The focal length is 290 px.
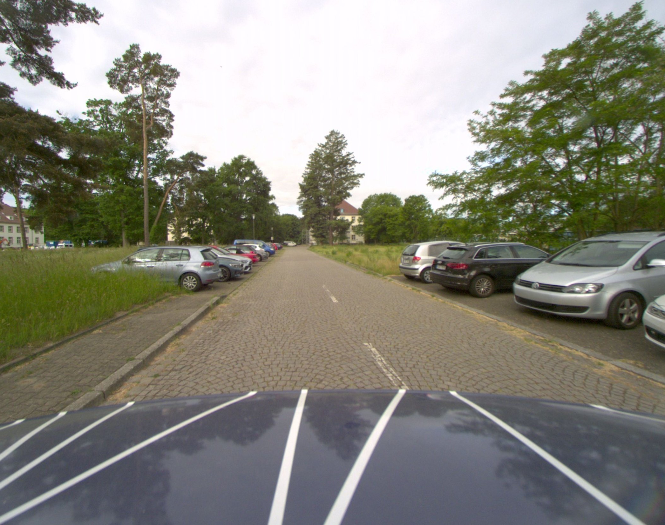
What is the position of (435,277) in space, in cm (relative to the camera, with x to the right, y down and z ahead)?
(291, 41, 875)

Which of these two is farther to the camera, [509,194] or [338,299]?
[509,194]

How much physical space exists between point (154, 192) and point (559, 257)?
61.0 metres

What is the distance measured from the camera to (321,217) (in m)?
75.2

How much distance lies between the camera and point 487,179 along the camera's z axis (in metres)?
14.7

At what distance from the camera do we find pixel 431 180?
14.4 meters

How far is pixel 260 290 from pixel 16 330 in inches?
256

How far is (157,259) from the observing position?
28.2ft

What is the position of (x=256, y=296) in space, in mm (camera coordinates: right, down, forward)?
(-2397, 1068, 8905)

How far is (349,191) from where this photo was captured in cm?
6862

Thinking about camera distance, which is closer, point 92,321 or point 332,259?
point 92,321

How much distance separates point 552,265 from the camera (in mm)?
6849

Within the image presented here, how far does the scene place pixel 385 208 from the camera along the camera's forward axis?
79706mm

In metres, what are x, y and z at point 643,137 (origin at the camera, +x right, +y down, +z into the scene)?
(13.96, -5.69, 14.23)

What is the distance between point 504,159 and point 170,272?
45.8 feet

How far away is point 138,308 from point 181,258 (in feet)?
9.41

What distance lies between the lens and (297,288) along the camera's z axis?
10.3 meters

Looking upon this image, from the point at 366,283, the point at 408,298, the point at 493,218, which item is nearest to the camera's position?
the point at 408,298

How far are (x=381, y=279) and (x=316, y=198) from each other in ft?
202

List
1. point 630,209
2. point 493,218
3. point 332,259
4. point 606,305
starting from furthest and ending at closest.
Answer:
point 332,259, point 630,209, point 493,218, point 606,305

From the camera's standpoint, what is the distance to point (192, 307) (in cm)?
702

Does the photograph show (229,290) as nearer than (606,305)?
No

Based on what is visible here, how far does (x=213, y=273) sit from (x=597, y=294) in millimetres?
9227
